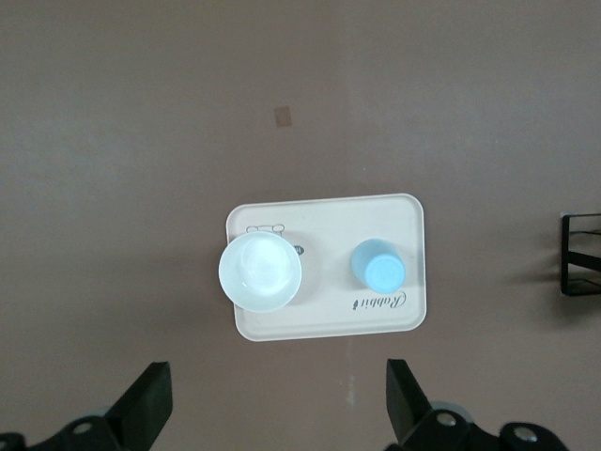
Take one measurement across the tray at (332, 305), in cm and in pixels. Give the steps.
Real size ≈ 22.0 cm
Opposite edges: (323, 200), (332, 336)
Apparent size = √((332 − 323)² + (336 − 200)²) = 136 px
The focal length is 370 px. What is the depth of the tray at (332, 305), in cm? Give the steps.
Distance from the camera = focal length × real size ÷ apparent size = 370 × 22.0 ÷ 136 = 59.9 cm
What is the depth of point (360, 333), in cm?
58.9
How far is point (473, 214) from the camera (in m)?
0.570
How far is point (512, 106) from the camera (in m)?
0.550
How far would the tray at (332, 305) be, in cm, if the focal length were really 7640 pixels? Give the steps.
Distance from the camera = focal length × real size ÷ apparent size = 7640 × 22.0 ÷ 136 = 1235.9 cm
